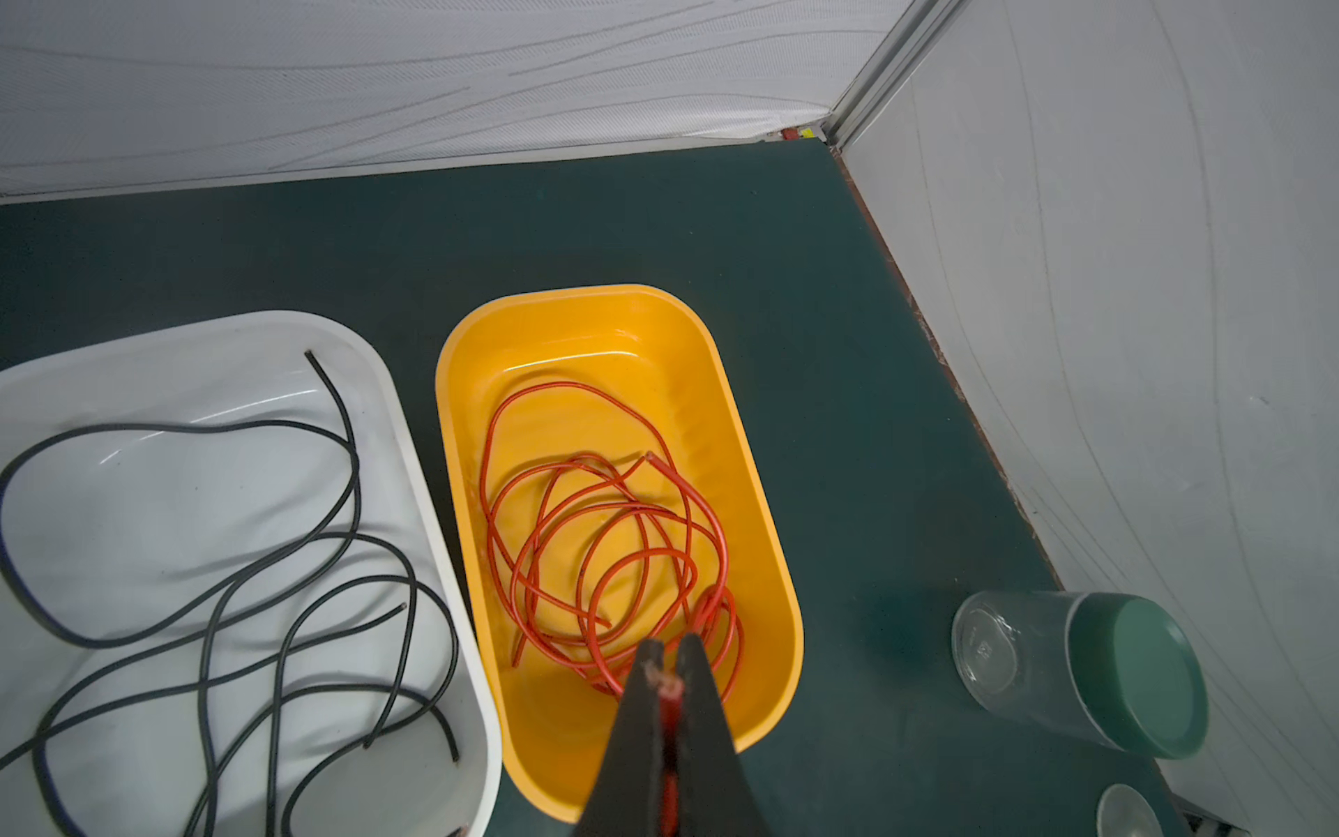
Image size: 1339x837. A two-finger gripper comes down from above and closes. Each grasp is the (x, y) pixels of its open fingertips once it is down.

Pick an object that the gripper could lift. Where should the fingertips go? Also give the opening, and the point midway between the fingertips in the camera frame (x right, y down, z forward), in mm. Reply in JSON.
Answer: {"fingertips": [[193, 623], [257, 635]], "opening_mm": 27, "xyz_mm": [-206, 101, 222]}

